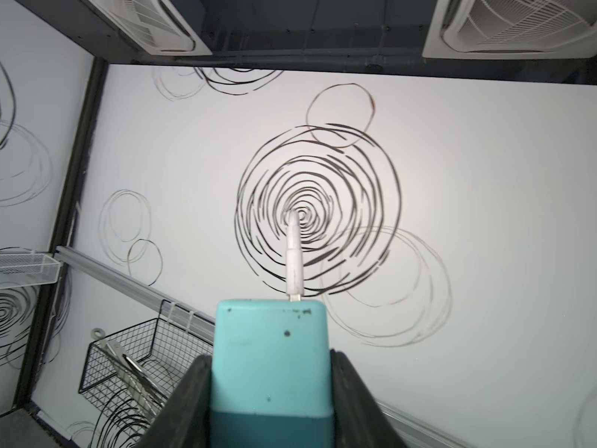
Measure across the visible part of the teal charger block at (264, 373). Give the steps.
Physical size ≈ 3.9 cm
Endpoints: (211, 373), (330, 373)
Apparent size = 330 - 211 = 119 px
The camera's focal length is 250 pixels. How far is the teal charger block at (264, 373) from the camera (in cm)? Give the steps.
Distance = focal length × physical size / apparent size = 250 × 3.9 / 119 = 8.2 cm
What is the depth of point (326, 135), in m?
0.483
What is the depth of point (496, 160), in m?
0.382
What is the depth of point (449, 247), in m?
0.397
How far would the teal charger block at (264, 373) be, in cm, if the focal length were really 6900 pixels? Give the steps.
Distance = focal length × physical size / apparent size = 6900 × 3.9 / 119 = 226.1 cm
